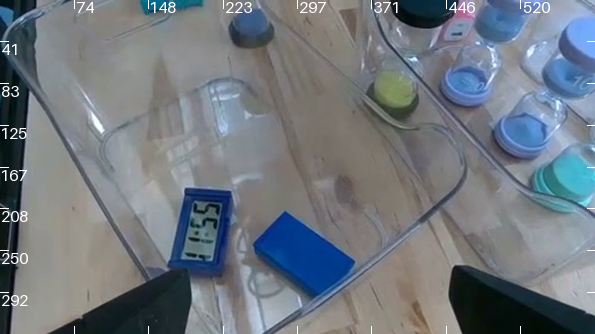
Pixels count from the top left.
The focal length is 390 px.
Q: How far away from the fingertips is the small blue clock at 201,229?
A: 7.0 in.
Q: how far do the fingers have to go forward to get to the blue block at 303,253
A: 5.5 in.
